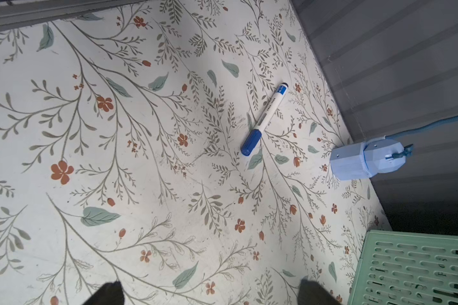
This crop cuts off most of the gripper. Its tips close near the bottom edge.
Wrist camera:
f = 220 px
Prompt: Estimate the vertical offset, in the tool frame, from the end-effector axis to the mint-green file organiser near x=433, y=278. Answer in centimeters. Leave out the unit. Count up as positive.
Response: -18.5

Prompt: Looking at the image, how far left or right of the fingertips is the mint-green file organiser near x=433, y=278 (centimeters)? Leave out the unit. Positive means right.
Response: +33.0

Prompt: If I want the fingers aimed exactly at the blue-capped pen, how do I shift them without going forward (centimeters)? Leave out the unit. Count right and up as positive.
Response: (+8.4, +0.8)

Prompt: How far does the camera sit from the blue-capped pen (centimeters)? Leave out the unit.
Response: 31.2

